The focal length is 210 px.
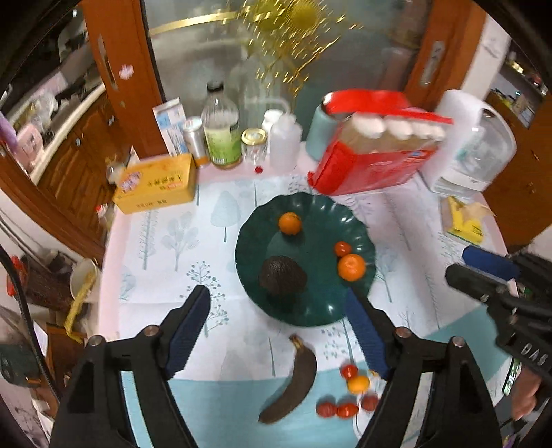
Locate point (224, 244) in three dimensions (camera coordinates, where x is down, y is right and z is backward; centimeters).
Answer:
(1.8, -8.8, -36.5)

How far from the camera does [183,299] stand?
0.315m

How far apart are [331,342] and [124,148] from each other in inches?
72.52

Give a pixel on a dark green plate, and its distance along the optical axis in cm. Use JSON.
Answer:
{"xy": [321, 310], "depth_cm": 30.6}

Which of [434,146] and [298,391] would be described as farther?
[434,146]

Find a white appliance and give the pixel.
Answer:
(472, 144)

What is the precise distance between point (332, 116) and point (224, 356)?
47.4 centimetres

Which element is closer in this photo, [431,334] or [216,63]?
[431,334]

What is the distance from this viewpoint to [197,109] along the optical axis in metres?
0.398

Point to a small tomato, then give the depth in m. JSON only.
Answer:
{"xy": [342, 249], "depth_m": 0.340}

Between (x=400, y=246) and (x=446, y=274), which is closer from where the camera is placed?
(x=446, y=274)

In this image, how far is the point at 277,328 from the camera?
11.94 inches

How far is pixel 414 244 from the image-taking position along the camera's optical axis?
0.380 m

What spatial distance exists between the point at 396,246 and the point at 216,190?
1.262ft

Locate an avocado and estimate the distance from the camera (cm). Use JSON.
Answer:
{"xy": [283, 275], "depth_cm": 28.9}

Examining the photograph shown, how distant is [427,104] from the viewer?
1.314 ft

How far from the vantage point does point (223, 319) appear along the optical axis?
0.306 metres

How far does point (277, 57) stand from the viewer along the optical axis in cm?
32.8

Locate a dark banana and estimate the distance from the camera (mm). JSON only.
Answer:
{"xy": [293, 382], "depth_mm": 243}

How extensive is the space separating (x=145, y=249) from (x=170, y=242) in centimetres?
5.7

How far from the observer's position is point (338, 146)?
297mm

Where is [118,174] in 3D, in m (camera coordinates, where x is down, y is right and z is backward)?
(-0.416, -1.092, -1.144)

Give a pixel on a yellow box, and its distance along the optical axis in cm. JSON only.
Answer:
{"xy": [156, 184], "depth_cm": 36.5}
